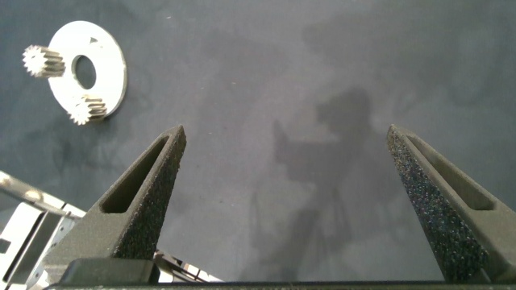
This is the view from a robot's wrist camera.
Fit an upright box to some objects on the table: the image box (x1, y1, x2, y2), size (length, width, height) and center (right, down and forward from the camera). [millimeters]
white disc with gears: [48, 21, 127, 116], [133, 128, 16], [-250, -112, 382] mm

